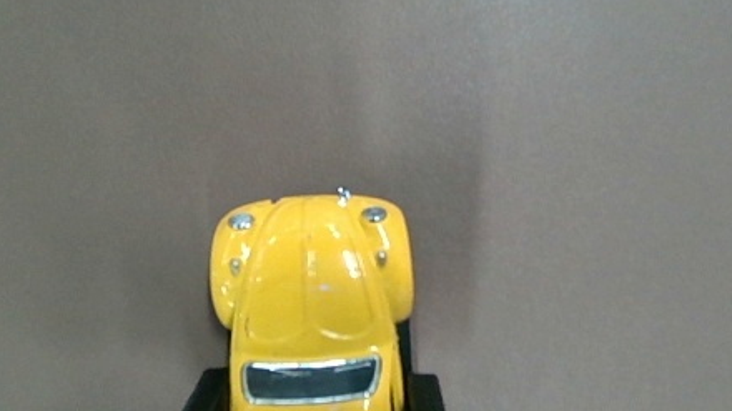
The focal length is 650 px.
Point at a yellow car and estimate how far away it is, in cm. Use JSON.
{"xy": [313, 278], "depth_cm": 13.5}
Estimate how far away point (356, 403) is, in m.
0.132
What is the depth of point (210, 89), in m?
0.165
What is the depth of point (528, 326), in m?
0.170
